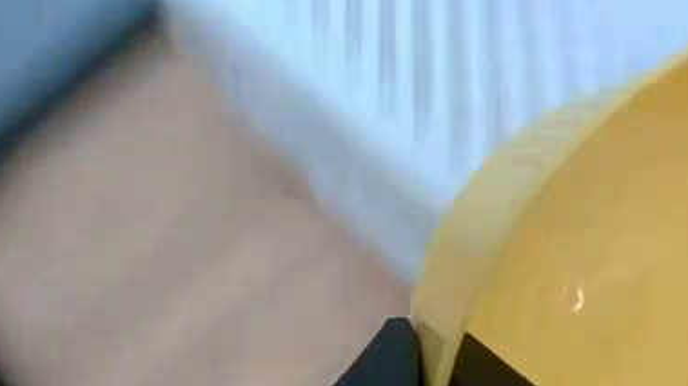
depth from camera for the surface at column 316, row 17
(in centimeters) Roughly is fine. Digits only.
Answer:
21
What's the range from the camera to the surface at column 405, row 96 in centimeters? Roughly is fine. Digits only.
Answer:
19
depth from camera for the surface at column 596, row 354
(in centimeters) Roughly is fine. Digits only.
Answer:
14
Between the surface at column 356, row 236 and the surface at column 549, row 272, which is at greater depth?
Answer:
surface at column 356, row 236
